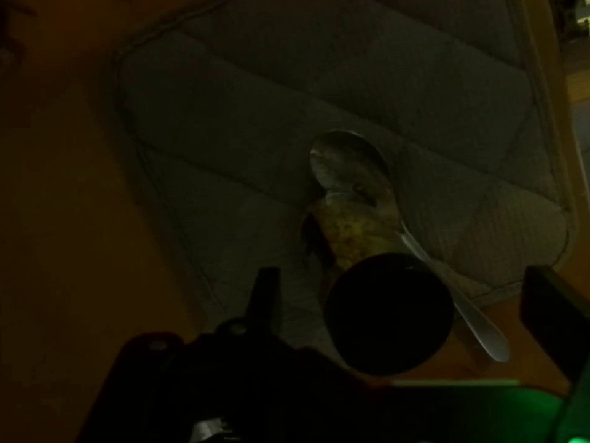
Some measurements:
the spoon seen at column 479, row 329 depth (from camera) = 25.3 centimetres.
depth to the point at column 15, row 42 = 21.8 centimetres.
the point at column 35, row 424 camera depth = 26.5 centimetres.
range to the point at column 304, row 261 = 23.9 centimetres.
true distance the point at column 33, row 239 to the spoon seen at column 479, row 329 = 24.6 centimetres.
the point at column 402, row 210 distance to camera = 23.5 centimetres.
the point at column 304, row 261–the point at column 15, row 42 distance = 17.2 centimetres.
